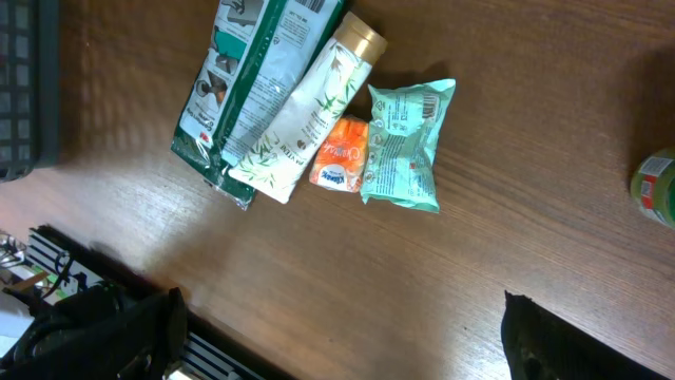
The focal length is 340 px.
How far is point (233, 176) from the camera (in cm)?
38.8
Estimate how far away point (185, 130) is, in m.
0.439
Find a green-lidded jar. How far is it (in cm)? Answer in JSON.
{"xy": [652, 184], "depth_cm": 26.2}
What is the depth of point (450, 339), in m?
0.374
